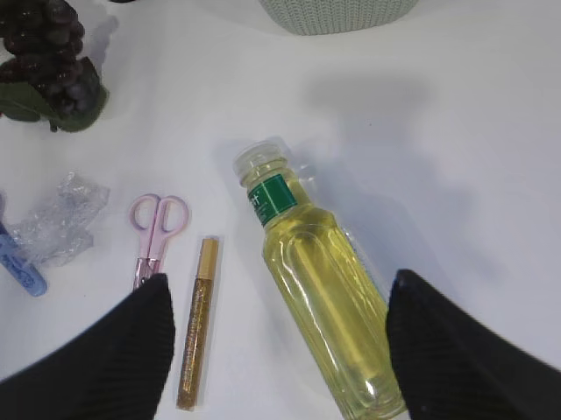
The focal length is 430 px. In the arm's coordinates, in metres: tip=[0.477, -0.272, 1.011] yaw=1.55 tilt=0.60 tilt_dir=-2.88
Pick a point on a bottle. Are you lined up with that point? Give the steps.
Bottle: at (334, 301)
Spot straight below the gripper: (320, 266)
Gap right in the image ≈ 0.008 m
Gap up in the image ≈ -0.023 m
Image right, in the arm's axes = (cos(yaw), sin(yaw)) = (cos(1.55), sin(1.55)) = (0.021, 1.000)
Image up, in the arm's axes = (-sin(yaw), cos(yaw)) = (-1.000, 0.021)
Move = gap right · image right + gap up · image up = 0.008 · (0.021, 1.000) + (-0.023) · (-1.000, 0.021) = (0.023, 0.008) m
New position = tip + move = (0.477, -0.272) + (0.023, 0.008) = (0.500, -0.264) m
Distance to move = √(0.023² + 0.008²) = 0.024 m
Lined up (within 0.02 m)? 0.024 ≥ 0.02, so no
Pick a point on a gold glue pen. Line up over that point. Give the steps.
Gold glue pen: at (197, 327)
Spot straight below the gripper: (320, 266)
Gap right in the image ≈ -0.100 m
Gap up in the image ≈ -0.048 m
Image right, in the arm's axes = (cos(yaw), sin(yaw)) = (cos(1.55), sin(1.55)) = (0.021, 1.000)
Image up, in the arm's axes = (-sin(yaw), cos(yaw)) = (-1.000, 0.021)
Move = gap right · image right + gap up · image up = -0.100 · (0.021, 1.000) + (-0.048) · (-1.000, 0.021) = (0.046, -0.101) m
New position = tip + move = (0.477, -0.272) + (0.046, -0.101) = (0.523, -0.373) m
Distance to move = √(0.046² + (-0.101)²) = 0.111 m
Lined up before the move (within 0.02 m)? 0.111 ≥ 0.02, so no
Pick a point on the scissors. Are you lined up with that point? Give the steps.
Scissors: at (154, 235)
Spot straight below the gripper: (320, 266)
Gap right in the image ≈ -0.144 m
Gap up in the image ≈ 0.025 m
Image right, in the arm's axes = (cos(yaw), sin(yaw)) = (cos(1.55), sin(1.55)) = (0.021, 1.000)
Image up, in the arm's axes = (-sin(yaw), cos(yaw)) = (-1.000, 0.021)
Move = gap right · image right + gap up · image up = -0.144 · (0.021, 1.000) + 0.025 · (-1.000, 0.021) = (-0.028, -0.143) m
New position = tip + move = (0.477, -0.272) + (-0.028, -0.143) = (0.449, -0.415) m
Distance to move = √((-0.028)² + (-0.143)²) = 0.146 m
Lined up (within 0.02 m)? 0.146 ≥ 0.02, so no
